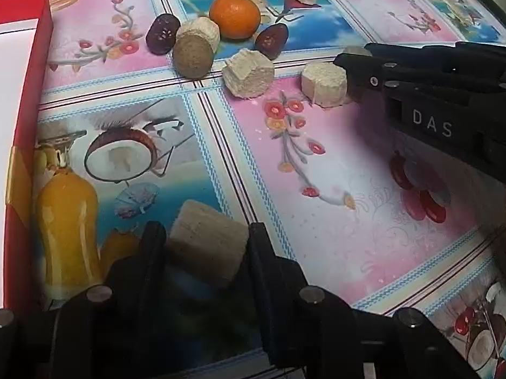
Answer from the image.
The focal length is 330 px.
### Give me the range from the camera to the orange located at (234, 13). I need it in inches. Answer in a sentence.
Measured from the camera, the orange located at (234, 13) is 7.2 in away.

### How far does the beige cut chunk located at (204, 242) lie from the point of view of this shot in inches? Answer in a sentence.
The range from the camera to the beige cut chunk located at (204, 242) is 4.2 in.

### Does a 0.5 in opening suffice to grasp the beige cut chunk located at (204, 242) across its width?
No.

